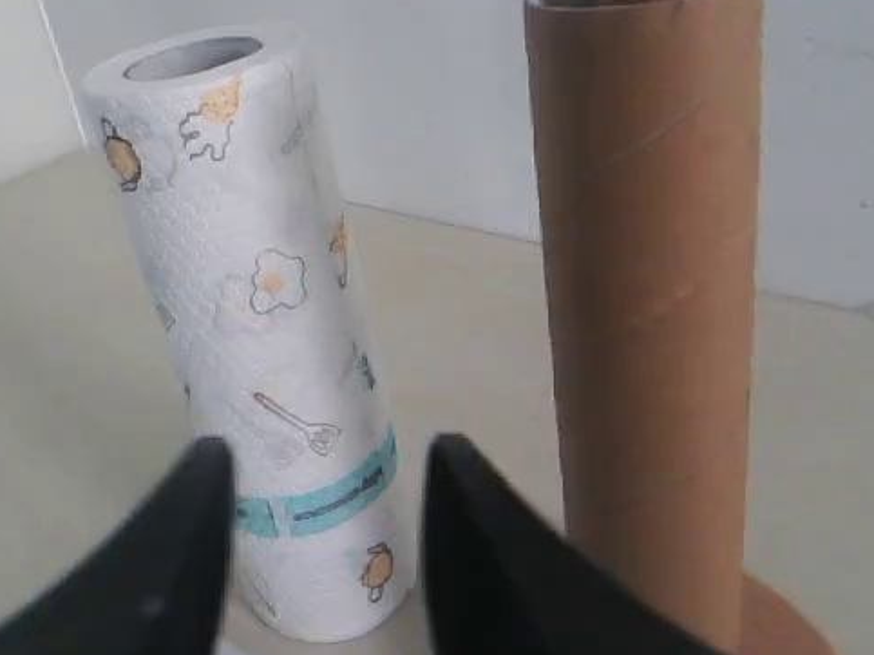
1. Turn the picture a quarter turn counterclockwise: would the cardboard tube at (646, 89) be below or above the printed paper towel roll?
above
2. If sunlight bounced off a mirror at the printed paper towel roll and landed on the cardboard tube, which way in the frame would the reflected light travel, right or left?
right
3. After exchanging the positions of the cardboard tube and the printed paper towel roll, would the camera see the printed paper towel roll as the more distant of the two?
no
